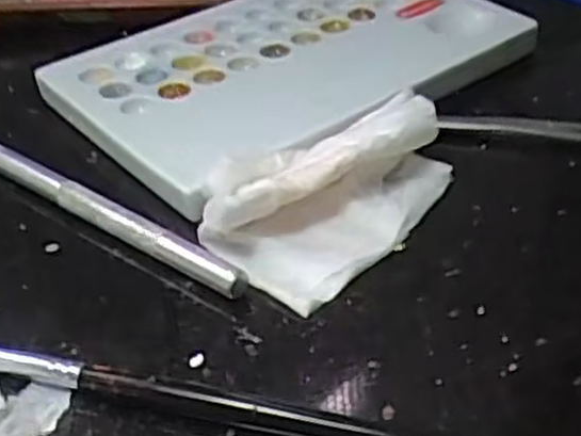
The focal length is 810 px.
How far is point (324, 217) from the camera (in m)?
0.215
